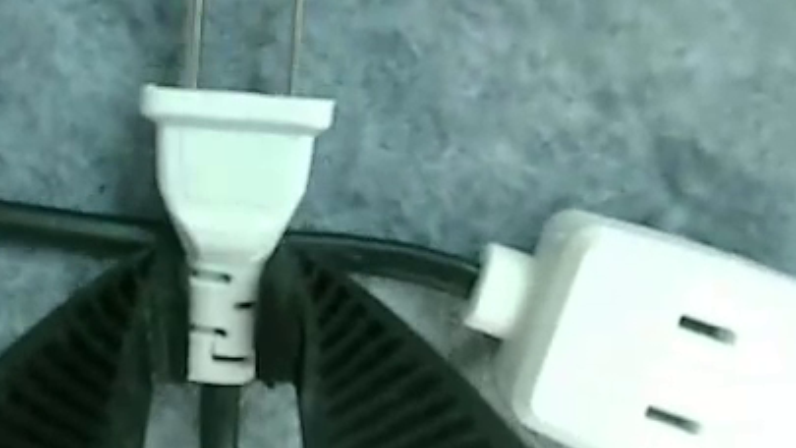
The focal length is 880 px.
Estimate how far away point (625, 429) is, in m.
0.111
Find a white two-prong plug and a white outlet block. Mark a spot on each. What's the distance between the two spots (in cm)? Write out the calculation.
White two-prong plug: pixel (232, 150), depth ≈ 10.6 cm
White outlet block: pixel (692, 370), depth ≈ 11.1 cm
Offset across the image ≈ 6.4 cm
Depth offset = 11.1 − 10.6 = 0.5 cm
Straight-line distance = √(offset across the image² + depth offset²) = √(6.4² + 0.5²) = 6.4 cm
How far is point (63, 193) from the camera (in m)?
0.119
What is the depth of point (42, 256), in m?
0.119
